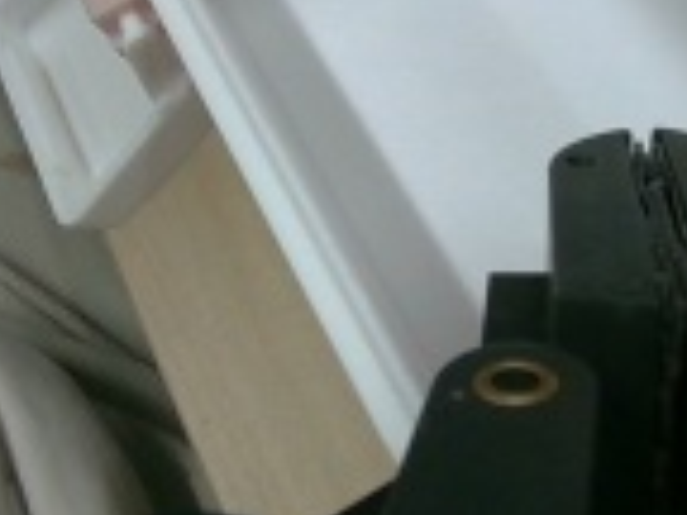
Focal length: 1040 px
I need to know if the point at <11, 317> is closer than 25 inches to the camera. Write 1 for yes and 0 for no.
1

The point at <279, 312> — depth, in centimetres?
The point at <279, 312> sits about 25.6 centimetres away.

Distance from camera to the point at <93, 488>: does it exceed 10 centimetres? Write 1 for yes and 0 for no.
1

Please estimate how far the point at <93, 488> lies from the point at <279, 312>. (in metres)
I'd say 0.068 metres.

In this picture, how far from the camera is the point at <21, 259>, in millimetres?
Around 368 millimetres.

